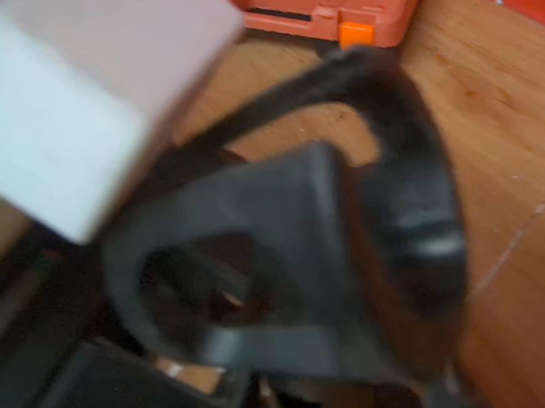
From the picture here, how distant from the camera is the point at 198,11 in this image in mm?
66

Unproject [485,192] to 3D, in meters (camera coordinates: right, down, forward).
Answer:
(0.165, -0.007, 0.310)

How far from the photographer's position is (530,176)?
311mm

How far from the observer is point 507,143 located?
1.096ft

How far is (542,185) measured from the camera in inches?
12.00

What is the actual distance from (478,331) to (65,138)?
25.9cm

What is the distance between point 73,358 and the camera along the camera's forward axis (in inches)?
4.27

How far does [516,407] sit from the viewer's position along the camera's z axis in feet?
0.750

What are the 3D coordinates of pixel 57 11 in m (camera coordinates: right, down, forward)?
(-0.026, -0.022, 0.054)

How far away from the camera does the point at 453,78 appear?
39.4 centimetres

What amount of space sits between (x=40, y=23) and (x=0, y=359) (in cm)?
7.7

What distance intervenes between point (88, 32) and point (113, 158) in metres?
0.015

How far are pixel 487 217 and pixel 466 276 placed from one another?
0.872 ft

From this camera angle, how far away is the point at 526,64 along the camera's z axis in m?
0.392

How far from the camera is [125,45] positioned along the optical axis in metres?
0.057

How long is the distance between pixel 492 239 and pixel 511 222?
22mm

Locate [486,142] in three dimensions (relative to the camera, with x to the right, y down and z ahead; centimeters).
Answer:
(18.4, -4.8, 33.8)
